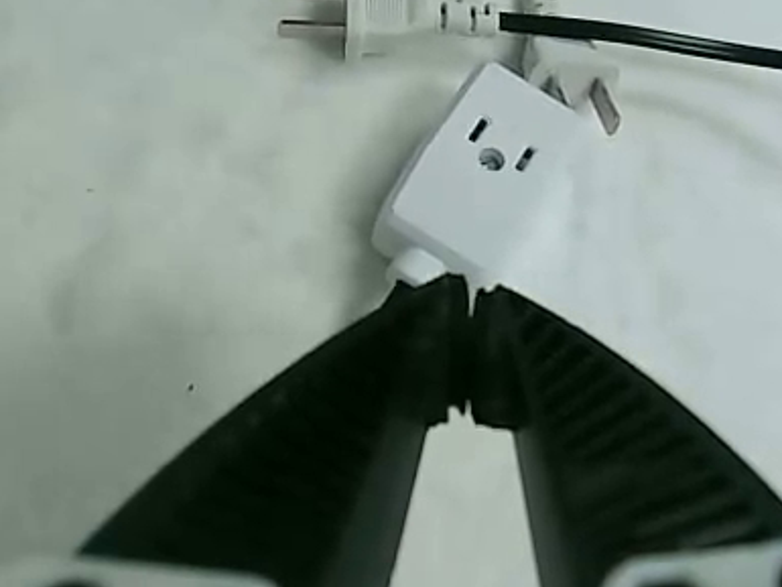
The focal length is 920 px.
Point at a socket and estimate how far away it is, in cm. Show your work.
Location: (478, 171)
Edge pixels: (425, 143), (534, 217)
Span in the image = √((534 − 425)² + (217 − 143)²) = 132 px
Actual span ≈ 3.1 cm
Distance from the camera = focal length × actual span / span in the image = 920 × 3.1 / 132 = 21.6 cm
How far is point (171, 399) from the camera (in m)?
0.193
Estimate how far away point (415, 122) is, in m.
0.243
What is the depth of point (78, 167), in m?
0.213
